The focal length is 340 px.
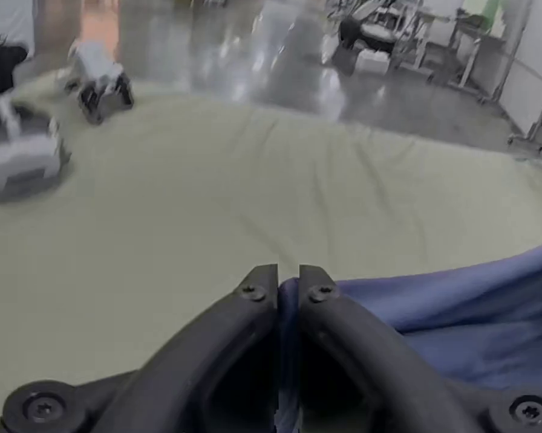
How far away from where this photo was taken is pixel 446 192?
77.8cm

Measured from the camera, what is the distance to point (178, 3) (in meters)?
4.40

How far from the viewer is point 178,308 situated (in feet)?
1.50

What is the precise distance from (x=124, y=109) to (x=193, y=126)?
0.20 metres

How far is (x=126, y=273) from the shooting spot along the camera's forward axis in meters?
0.48

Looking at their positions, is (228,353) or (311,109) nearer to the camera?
(228,353)

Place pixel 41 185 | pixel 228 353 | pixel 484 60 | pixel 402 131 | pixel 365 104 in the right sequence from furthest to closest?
pixel 484 60 → pixel 365 104 → pixel 402 131 → pixel 41 185 → pixel 228 353

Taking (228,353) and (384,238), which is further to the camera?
(384,238)

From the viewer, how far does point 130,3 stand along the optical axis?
13.327ft

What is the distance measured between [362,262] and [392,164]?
370 millimetres

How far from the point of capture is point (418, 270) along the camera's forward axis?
1.890ft

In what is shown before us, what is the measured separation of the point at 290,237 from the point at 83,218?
1.151ft

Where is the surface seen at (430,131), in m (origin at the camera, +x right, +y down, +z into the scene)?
(1.161, -0.567, 2.250)

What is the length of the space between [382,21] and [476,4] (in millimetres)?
1250

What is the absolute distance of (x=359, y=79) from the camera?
2921 mm

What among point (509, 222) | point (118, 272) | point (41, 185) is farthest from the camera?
point (509, 222)

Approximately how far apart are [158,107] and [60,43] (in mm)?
2494

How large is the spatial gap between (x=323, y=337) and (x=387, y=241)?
575 mm

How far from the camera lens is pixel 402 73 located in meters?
3.38

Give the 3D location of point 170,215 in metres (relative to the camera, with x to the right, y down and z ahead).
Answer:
(-0.172, 0.004, 0.582)

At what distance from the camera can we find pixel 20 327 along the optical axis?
0.37 metres

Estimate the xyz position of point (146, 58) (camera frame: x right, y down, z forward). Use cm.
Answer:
(-107.5, -126.4, 253.3)
